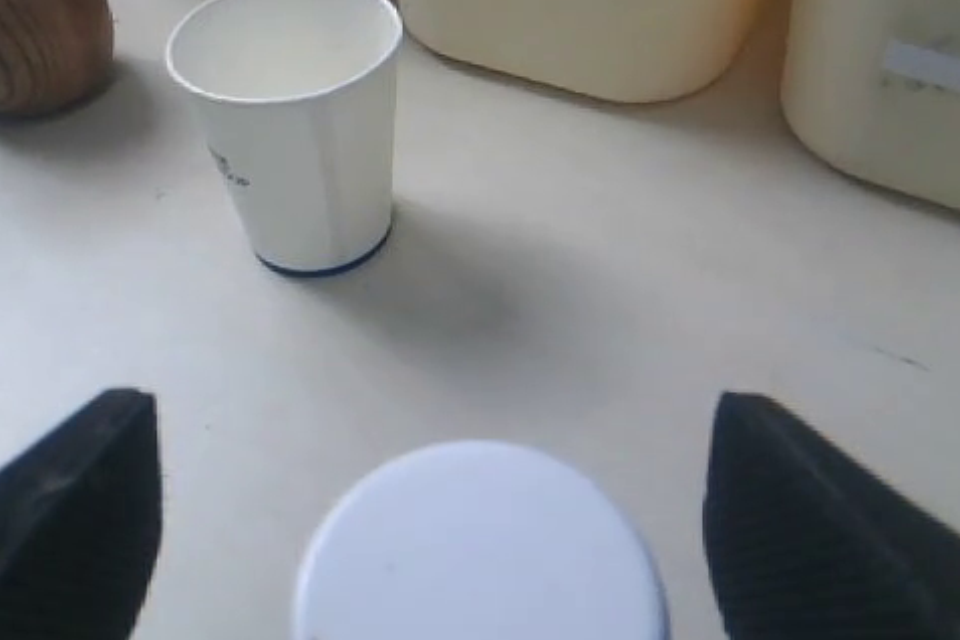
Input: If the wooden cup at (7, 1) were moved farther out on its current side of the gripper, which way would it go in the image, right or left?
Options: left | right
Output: left
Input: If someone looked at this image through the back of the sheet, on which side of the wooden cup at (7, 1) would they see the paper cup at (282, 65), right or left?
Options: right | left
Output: left
